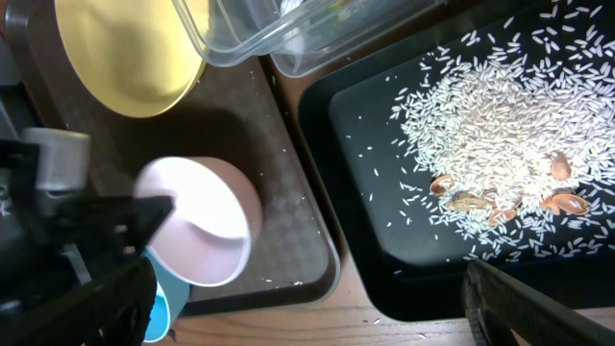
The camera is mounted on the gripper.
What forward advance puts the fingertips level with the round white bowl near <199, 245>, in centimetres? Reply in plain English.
Moving straight along its axis, the tool tip reaches the level of the round white bowl near <199, 245> after 17.1 centimetres.
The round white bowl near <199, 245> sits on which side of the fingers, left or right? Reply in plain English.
Measured against the claw, the round white bowl near <199, 245> lies left.
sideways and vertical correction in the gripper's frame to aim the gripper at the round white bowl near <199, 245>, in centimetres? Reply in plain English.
The in-plane displacement from the gripper axis to the round white bowl near <199, 245> amounts to 10.2 centimetres to the left and 11.8 centimetres down.
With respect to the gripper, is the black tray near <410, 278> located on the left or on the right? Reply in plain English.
Relative to my fingers, the black tray near <410, 278> is on my right.
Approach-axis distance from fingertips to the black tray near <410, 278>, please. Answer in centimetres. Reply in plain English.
In the pointing direction, the distance still to close between the jaws and the black tray near <410, 278> is 12.6 centimetres.
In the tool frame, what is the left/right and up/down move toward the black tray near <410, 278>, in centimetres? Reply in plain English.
To center the black tray near <410, 278> on the tool axis, the gripper moves 8.7 centimetres to the right and 11.5 centimetres down.
